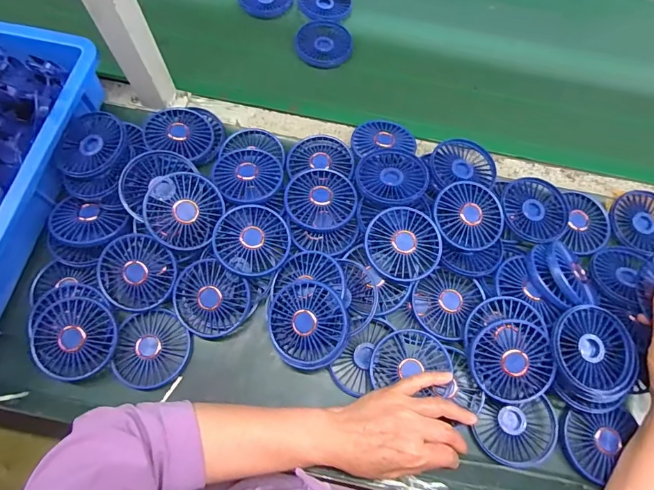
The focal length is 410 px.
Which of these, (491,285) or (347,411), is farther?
(491,285)

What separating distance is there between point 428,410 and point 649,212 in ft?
1.310

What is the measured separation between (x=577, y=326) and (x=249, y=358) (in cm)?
35.9

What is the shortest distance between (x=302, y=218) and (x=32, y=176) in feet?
1.000

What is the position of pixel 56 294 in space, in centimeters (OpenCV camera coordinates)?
(-30.3, 5.6, 45.9)

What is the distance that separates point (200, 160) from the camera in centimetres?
53.0

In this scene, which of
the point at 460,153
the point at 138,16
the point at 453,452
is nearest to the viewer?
the point at 453,452

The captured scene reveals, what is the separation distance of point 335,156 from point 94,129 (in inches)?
11.87

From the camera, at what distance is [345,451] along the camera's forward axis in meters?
0.397

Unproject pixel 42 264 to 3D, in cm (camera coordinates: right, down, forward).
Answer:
(-33.9, 2.3, 48.6)

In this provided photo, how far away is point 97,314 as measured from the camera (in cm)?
45.3

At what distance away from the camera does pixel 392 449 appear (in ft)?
1.269

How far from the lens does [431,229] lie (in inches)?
18.68

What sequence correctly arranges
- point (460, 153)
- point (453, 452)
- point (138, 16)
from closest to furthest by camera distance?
point (453, 452) → point (138, 16) → point (460, 153)

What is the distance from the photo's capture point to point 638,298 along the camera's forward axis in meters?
0.457

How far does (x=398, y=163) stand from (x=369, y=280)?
0.160 m

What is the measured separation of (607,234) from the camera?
51.7 cm

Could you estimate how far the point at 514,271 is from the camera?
1.575 ft

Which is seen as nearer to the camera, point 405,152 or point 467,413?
point 467,413

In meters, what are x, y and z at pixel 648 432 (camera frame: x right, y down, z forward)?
(0.318, 0.185, 0.404)

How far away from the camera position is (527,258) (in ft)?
1.580

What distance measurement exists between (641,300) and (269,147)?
477mm

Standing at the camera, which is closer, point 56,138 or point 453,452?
point 453,452
